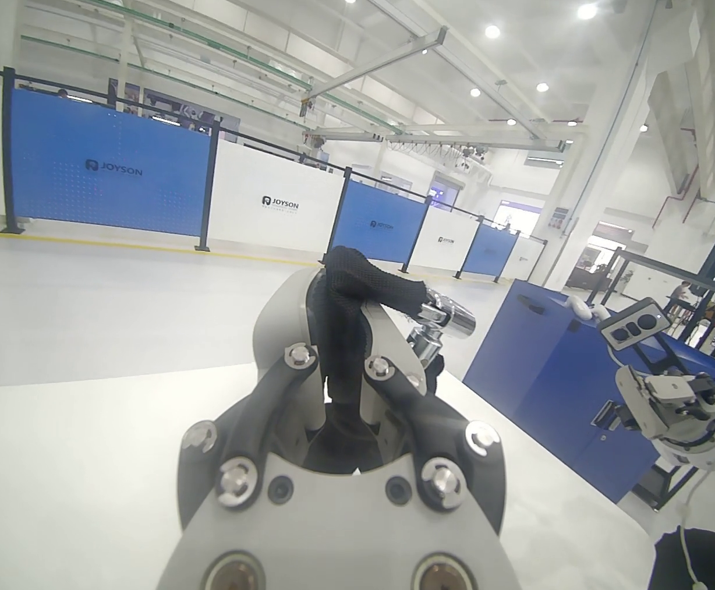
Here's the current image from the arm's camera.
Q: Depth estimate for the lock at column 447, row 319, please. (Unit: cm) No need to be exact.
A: Around 14 centimeters
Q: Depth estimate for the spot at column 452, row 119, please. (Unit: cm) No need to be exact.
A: Around 614 centimeters
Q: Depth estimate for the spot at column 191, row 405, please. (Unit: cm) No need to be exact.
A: Around 40 centimeters
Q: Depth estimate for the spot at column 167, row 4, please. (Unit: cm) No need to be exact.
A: Around 354 centimeters
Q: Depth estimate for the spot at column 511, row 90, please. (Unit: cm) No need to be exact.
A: Around 415 centimeters
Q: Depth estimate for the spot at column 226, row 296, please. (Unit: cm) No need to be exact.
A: Around 217 centimeters
